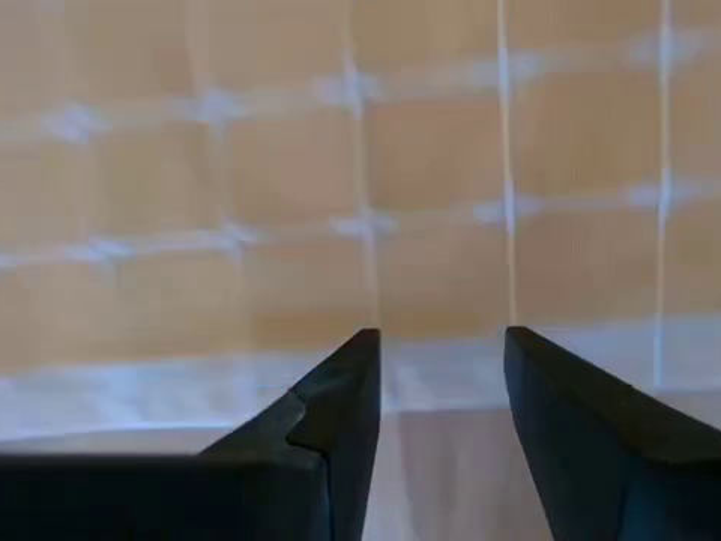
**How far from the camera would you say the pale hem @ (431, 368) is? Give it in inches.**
Depth: 5.0 inches.

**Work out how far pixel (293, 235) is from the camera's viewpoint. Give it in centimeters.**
It's roughly 12.4 centimeters from the lens.

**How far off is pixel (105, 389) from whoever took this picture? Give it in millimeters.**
141 millimeters or so.

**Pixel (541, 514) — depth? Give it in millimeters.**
133 millimeters.

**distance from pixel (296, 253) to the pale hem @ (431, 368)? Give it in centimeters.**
They're about 4.6 centimeters apart.

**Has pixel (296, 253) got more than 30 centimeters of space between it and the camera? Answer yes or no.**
no

